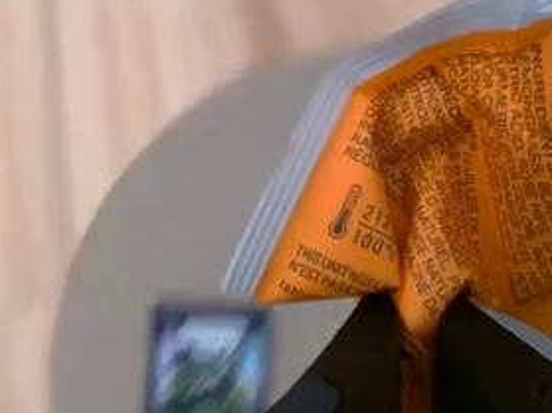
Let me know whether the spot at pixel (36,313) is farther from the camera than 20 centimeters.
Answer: yes
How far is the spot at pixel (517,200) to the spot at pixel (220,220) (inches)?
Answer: 11.2 inches
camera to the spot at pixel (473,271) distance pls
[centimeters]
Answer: 9.7 centimeters
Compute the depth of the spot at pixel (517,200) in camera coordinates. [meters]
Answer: 0.094 meters
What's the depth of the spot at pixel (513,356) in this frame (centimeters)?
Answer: 7.5 centimeters
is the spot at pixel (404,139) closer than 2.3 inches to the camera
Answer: no
